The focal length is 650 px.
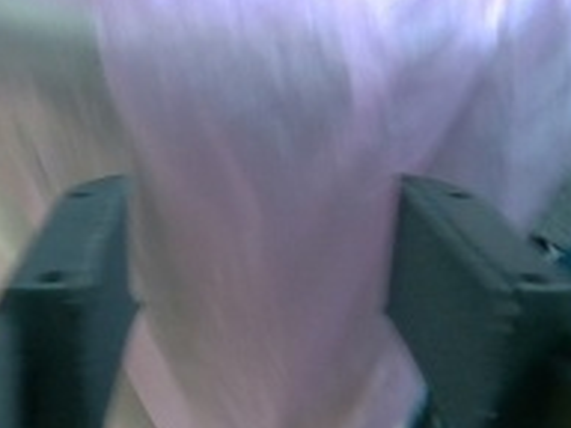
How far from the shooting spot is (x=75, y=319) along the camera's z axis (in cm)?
7.4

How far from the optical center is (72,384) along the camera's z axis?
2.99 inches

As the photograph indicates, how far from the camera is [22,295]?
2.88 inches

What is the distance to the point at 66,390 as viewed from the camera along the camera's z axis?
7.6cm
